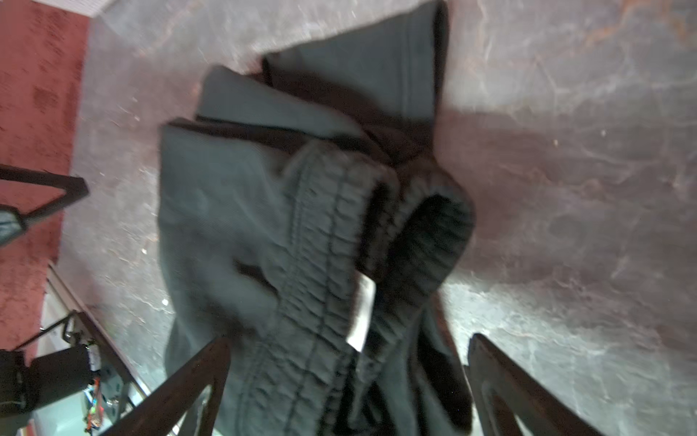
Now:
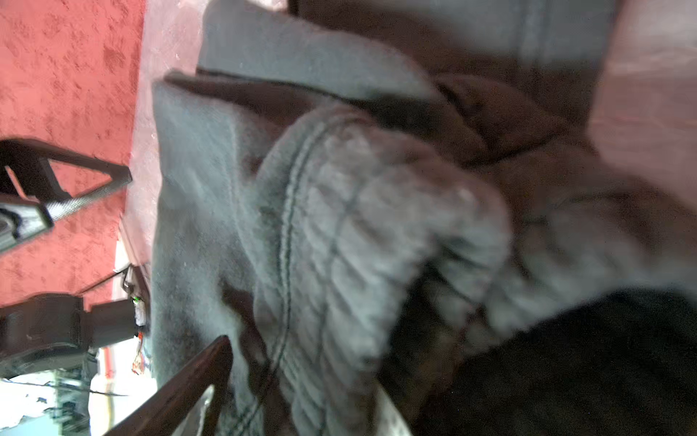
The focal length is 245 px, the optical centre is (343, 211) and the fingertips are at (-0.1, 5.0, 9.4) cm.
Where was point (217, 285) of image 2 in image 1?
[232, 265]
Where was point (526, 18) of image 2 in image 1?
[403, 96]
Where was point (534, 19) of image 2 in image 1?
[406, 96]
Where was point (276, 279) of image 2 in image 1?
[288, 240]
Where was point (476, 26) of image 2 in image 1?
[380, 99]
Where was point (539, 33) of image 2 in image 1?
[409, 104]
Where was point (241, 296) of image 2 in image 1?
[252, 268]
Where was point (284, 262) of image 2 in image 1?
[296, 225]
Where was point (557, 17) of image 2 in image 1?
[415, 95]
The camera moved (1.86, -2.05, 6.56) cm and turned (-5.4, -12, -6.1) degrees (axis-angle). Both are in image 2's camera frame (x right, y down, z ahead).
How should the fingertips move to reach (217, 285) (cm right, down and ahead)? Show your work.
In image 1: (232, 265)
Lens distortion: small
Corrected for the turn = (232, 265) rotated by (5.4, 12, 6.1) degrees = (287, 230)
Shift in x = 287 - 217 = 70 px
Pixels from centre = 287 - 343 = -56 px
Depth = (focal length * move right - pixels from centre * move ahead) / shift = (245 * 1.86 - (-56) * 6.56) / 70 = (455.7 - (-367.36)) / 70 = 823.06 / 70 = 11.8 cm
Right of the camera: about -6.1 cm
Down from the camera: about 3.4 cm
Offset = (right, down, depth) - fingertips = (-6.1, 3.4, 11.8) - (-0.1, 5.0, 9.4) = (-6.0, -1.6, 2.4) cm
If I closed now, would that point be between the fingertips? no
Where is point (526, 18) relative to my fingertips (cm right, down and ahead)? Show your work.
In image 1: (403, 96)
Lens distortion: small, but non-square pixels can throw off triangulation
Depth: about 8.0 cm
Right of the camera: about 6.0 cm
Down from the camera: about -5.9 cm
Offset = (right, down, depth) - fingertips = (6.0, -5.9, 8.0) - (-0.1, 5.0, 9.4) = (6.1, -10.9, -1.4) cm
If I closed now, would that point be between the fingertips? no
